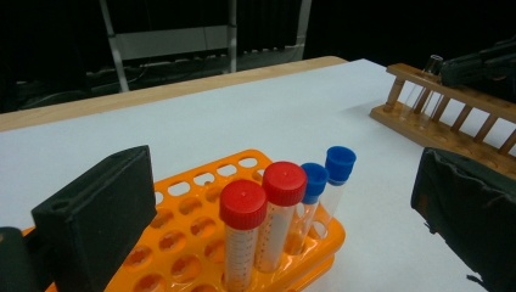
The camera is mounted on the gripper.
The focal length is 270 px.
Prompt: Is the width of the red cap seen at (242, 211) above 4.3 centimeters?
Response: Nope

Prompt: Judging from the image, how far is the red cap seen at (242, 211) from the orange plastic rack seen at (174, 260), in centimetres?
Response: 8.9 centimeters

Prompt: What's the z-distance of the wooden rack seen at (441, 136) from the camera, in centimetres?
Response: 37.0 centimeters

